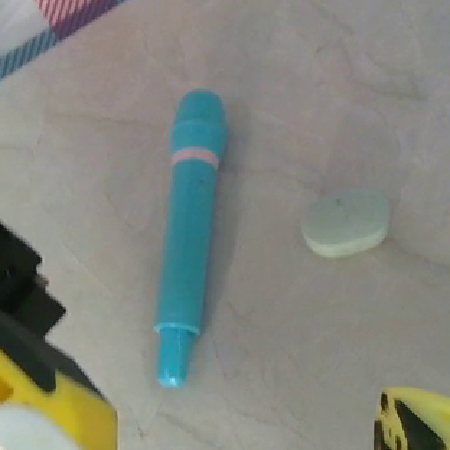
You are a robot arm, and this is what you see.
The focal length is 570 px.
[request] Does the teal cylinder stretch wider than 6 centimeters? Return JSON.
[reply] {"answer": false}
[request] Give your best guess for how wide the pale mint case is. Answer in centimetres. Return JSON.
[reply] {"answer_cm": 5.8}
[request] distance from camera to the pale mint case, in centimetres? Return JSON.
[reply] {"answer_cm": 37.9}
